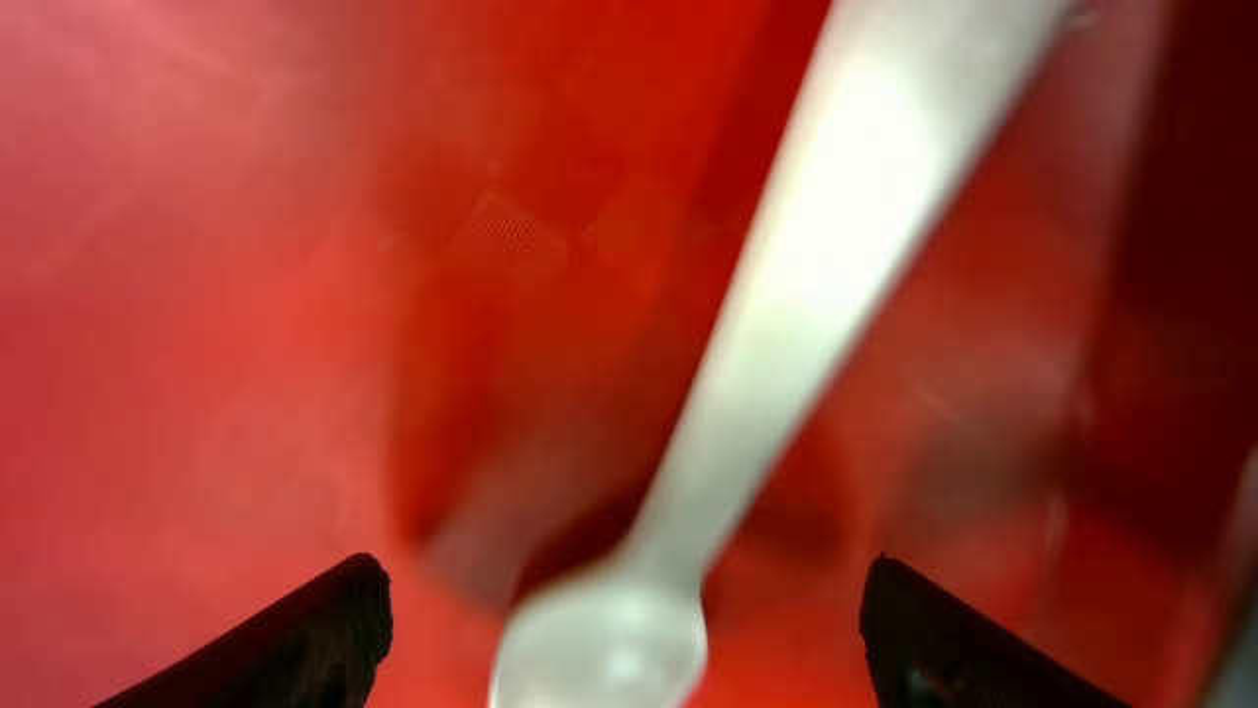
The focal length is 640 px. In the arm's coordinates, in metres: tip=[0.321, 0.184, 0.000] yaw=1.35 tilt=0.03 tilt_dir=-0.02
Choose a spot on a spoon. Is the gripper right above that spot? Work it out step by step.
Spoon: at (924, 61)
Where the gripper would land: (621, 586)
Gap right in the image ≈ 0.029 m
Gap up in the image ≈ 0.071 m
Image right, in the arm's axes = (cos(yaw), sin(yaw)) = (cos(1.35), sin(1.35)) = (0.219, 0.976)
Image up, in the arm's axes = (-sin(yaw), cos(yaw)) = (-0.976, 0.219)
Move = gap right × image right + gap up × image up = 0.029 × (0.219, 0.976) + 0.071 × (-0.976, 0.219) = (-0.063, 0.044) m
Goal = tip + move = (0.321, 0.184) + (-0.063, 0.044) = (0.258, 0.228) m
Distance to move = √((-0.063)² + 0.044²) = 0.077 m
Lined up (within 0.02 m)? 0.077 ≥ 0.02, so no
